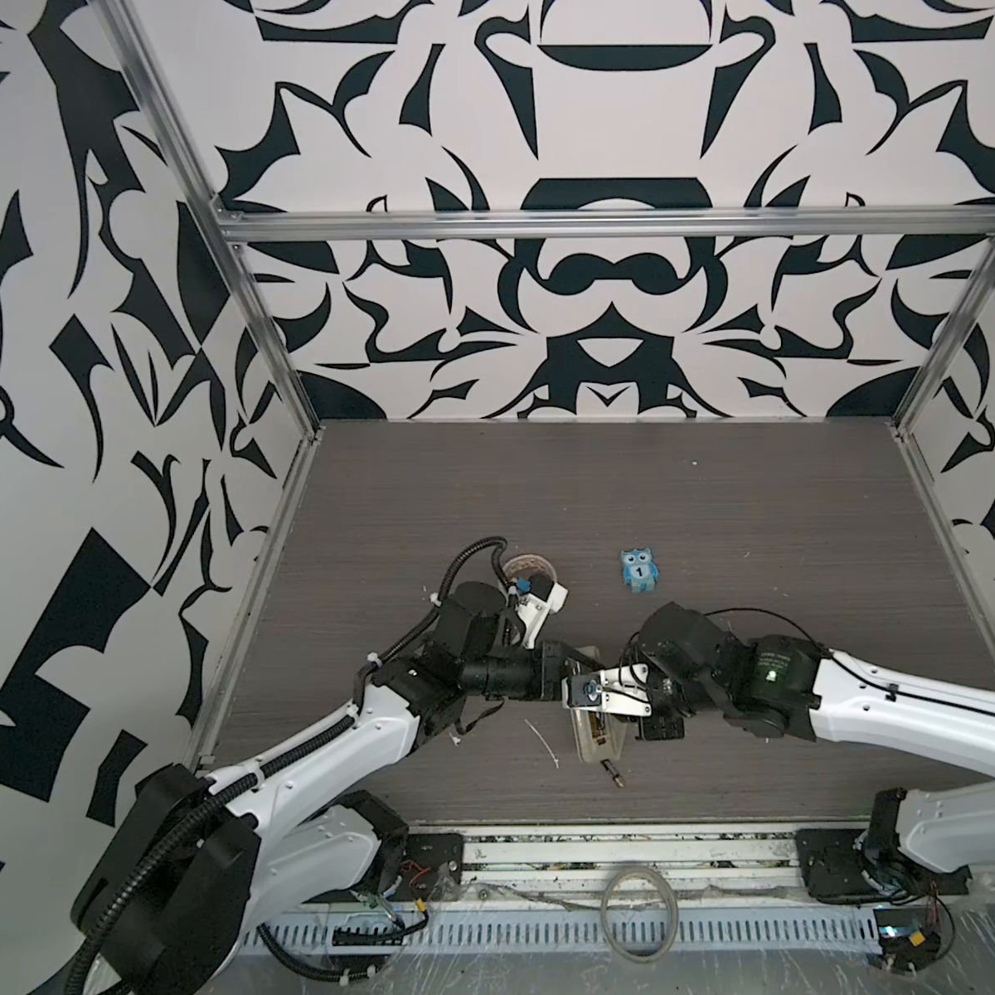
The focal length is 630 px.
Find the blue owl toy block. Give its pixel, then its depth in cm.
(638, 567), 100.4 cm
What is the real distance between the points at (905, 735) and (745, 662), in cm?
14.6
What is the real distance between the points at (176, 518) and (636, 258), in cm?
78.2
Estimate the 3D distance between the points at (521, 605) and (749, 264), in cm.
66.6
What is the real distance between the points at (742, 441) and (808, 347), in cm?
21.1
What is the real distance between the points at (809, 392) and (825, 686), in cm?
82.0
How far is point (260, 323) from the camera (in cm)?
106.6
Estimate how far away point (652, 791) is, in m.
0.809
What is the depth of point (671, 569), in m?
1.019
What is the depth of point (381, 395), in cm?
122.3
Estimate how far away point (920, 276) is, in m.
1.036
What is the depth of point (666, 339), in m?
1.147
